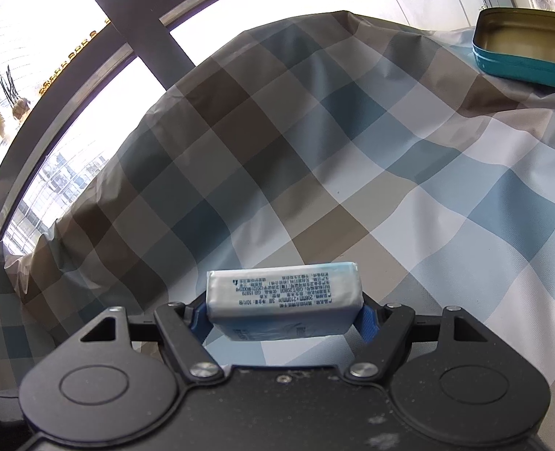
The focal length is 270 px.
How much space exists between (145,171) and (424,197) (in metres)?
0.318

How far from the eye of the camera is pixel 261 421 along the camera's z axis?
0.140ft

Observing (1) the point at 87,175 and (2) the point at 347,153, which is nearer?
(2) the point at 347,153

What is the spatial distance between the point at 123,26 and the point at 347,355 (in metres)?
0.564

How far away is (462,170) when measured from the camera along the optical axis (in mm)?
197

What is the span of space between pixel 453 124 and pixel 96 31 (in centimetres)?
69.6

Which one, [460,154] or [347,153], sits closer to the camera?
[460,154]

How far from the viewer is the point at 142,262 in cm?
34.5

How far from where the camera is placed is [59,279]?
336 mm

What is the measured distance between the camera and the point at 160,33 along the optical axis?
1.156ft

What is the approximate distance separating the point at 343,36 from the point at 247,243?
0.317 meters

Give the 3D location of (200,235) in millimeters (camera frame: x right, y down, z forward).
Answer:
(-99, 13, 345)

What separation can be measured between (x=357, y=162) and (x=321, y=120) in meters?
0.069

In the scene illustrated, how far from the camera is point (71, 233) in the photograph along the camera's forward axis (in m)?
0.337

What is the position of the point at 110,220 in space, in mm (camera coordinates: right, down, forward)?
(-231, -7, 327)

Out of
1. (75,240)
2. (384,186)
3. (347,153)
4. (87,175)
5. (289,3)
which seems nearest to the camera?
(384,186)

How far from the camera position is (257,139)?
0.323 meters

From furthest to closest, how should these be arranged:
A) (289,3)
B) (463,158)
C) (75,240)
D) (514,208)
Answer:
(289,3) > (75,240) > (463,158) > (514,208)

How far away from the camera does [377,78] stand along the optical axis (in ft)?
0.997

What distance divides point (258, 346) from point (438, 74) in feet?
1.176

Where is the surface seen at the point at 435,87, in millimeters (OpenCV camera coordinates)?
(194, -172, 266)

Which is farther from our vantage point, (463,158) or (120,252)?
(120,252)

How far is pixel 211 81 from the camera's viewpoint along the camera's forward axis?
12.30 inches
